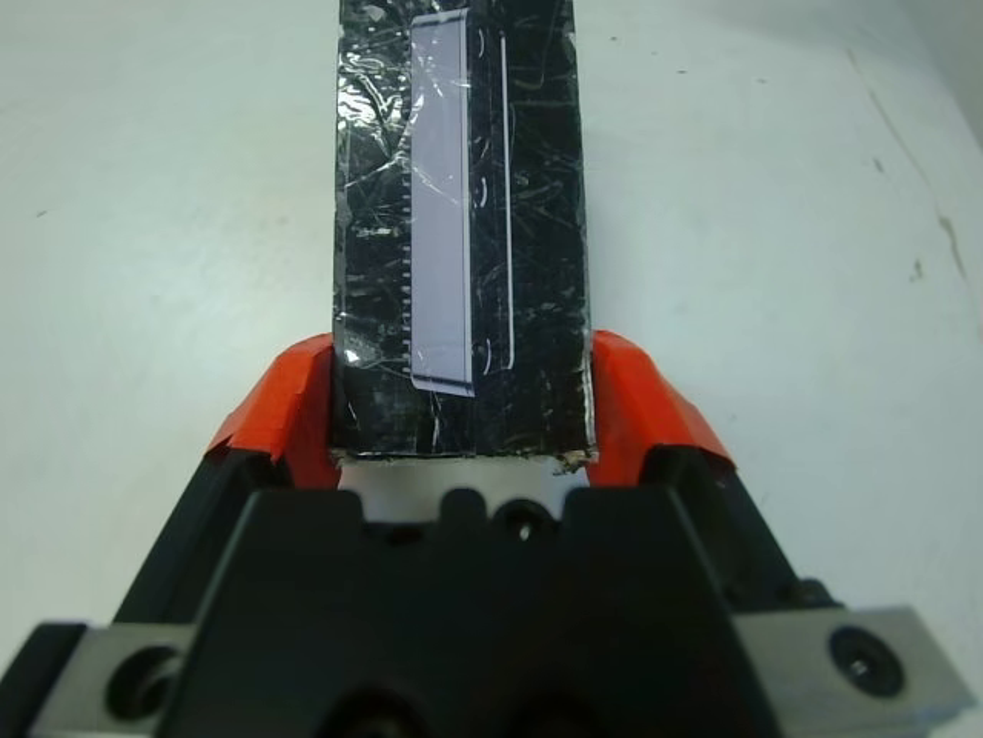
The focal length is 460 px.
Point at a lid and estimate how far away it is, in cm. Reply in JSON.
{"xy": [463, 231], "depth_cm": 10.8}
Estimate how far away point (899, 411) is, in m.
0.149
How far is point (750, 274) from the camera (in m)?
0.159
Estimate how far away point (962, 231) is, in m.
0.185
